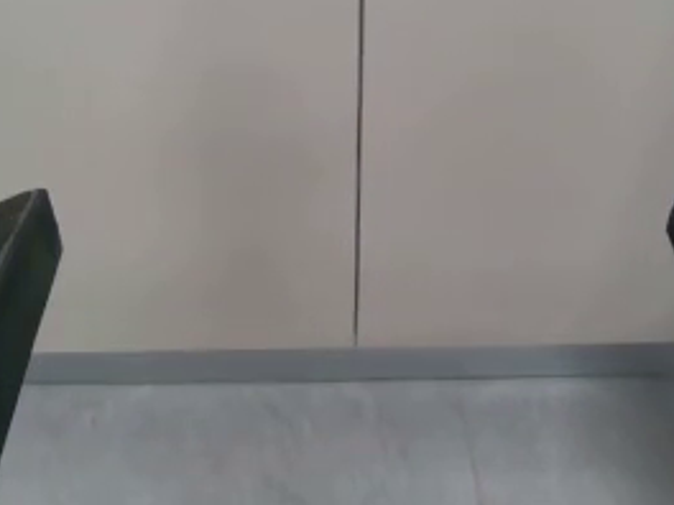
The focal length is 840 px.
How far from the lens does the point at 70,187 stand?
0.723m

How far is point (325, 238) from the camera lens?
783 millimetres

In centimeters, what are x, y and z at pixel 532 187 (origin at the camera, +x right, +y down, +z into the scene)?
(17.6, -5.9, 75.5)

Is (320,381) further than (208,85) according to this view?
Yes

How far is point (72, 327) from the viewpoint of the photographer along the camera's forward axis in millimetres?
838

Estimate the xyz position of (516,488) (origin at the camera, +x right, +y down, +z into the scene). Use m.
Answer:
(0.192, 0.252, 0.894)

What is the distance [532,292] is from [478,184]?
6.24 inches

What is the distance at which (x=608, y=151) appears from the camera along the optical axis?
732 mm

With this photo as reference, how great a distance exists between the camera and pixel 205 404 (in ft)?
3.172

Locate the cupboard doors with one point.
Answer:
[335, 36]

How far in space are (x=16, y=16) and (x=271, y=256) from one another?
1.024 ft

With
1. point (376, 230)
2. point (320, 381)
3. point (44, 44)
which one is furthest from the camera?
point (320, 381)

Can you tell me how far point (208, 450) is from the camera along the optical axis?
92.1 cm

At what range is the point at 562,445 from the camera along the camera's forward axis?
93.4 centimetres

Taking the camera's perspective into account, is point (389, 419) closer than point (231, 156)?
No

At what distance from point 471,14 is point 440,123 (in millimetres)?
100

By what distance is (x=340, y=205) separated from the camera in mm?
757

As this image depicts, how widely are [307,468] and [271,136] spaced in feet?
1.289
